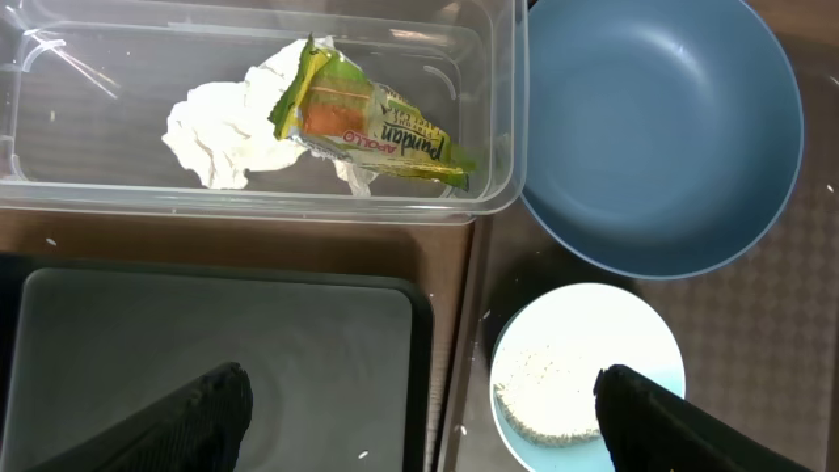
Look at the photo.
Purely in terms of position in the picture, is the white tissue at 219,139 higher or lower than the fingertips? higher
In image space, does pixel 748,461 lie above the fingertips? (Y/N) N
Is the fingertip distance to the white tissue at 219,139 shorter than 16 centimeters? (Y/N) N
